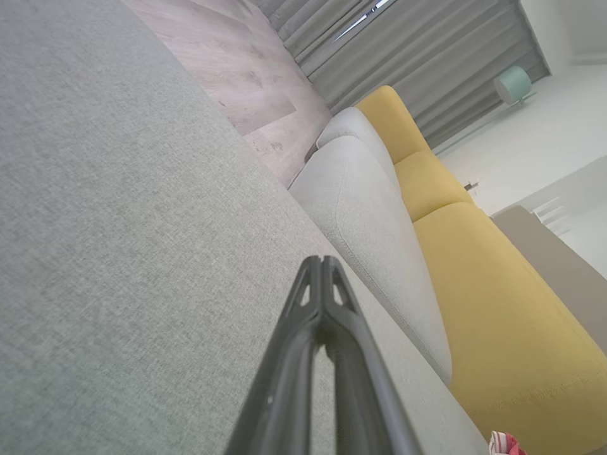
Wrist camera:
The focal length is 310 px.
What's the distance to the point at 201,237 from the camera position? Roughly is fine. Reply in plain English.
Looks like 21cm.
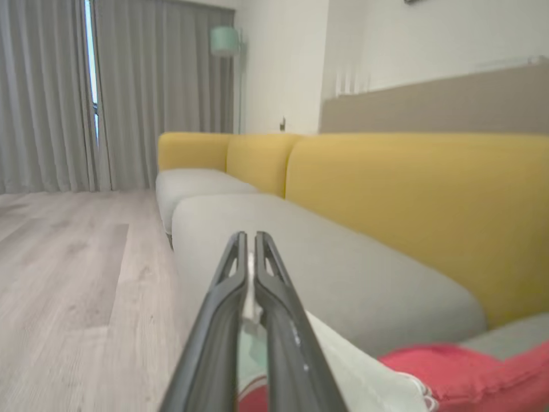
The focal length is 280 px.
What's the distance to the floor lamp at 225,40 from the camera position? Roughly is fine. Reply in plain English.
Looks like 271cm.
